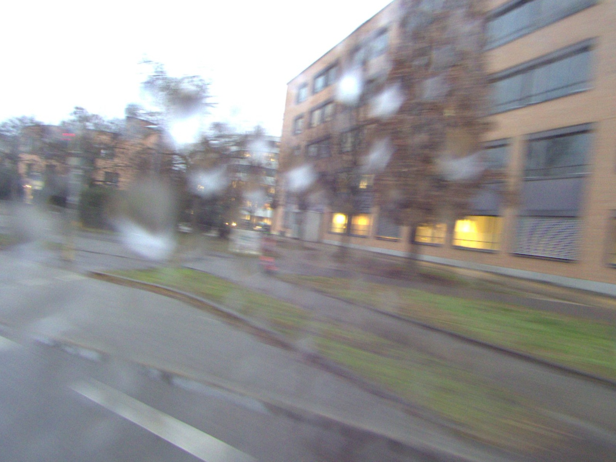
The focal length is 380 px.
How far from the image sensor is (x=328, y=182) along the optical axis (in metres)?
17.3

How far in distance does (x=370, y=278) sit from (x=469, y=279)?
493cm

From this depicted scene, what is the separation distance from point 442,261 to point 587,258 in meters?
7.71

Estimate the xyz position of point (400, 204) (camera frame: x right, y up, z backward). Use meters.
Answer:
(3.44, 0.96, -14.26)

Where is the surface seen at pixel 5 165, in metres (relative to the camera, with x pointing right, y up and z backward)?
(-19.71, 4.11, -24.70)

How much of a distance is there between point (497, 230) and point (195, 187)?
59.3ft

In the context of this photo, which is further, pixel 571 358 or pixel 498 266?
pixel 498 266

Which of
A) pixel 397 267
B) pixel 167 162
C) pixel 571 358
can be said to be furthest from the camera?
pixel 167 162

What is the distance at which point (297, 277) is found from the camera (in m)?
11.0

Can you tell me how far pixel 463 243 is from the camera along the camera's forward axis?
2135 cm

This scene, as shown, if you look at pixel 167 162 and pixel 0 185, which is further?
pixel 0 185

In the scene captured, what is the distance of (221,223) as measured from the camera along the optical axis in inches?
880

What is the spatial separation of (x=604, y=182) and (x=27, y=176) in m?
32.4

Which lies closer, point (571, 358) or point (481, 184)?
point (571, 358)

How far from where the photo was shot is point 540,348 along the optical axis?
19.1 ft

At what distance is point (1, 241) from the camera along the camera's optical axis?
11.1 meters

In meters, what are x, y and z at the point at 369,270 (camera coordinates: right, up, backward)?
(2.37, -1.47, -14.57)

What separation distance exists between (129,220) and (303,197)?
389 inches

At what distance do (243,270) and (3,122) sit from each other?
82.6 ft

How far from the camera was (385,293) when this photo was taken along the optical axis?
963cm

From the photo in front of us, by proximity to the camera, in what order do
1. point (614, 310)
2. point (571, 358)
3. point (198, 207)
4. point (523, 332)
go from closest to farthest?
point (571, 358) < point (523, 332) < point (614, 310) < point (198, 207)

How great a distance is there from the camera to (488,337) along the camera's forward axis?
6.30 metres

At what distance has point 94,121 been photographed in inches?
835
